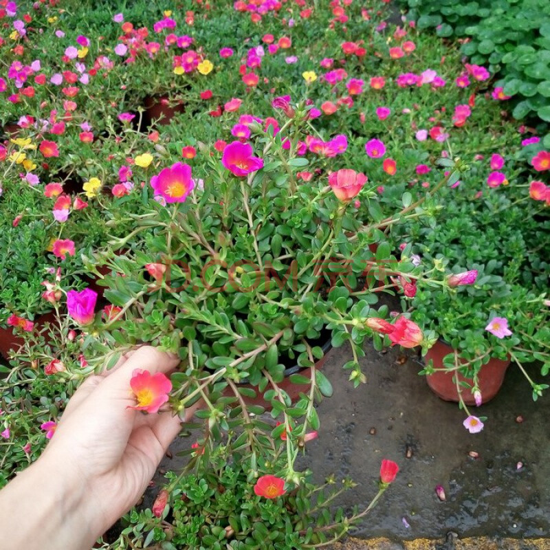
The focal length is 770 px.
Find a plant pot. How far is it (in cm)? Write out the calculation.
Position in the image: (282, 385)
Opposite edges: (234, 405), (331, 348)
Span in pixels = sqrt((331 - 234)^2 + (405 - 348)^2) = 113 px
Physical span: about 12.6 cm
Depth = focal length * physical span / span in pixels = 770 * 12.6 / 113 = 85.9 cm
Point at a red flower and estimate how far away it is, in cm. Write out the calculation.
Position in the image: (150, 390)
Opposite edges: (144, 370), (156, 412)
Span in pixels = sqrt((156 - 144)^2 + (412 - 370)^2) = 44 px
Physical span: about 3.8 cm
Depth = focal length * physical span / span in pixels = 770 * 3.8 / 44 = 66.5 cm
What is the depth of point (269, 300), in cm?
77.0
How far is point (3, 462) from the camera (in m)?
0.989
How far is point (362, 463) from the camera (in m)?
1.150
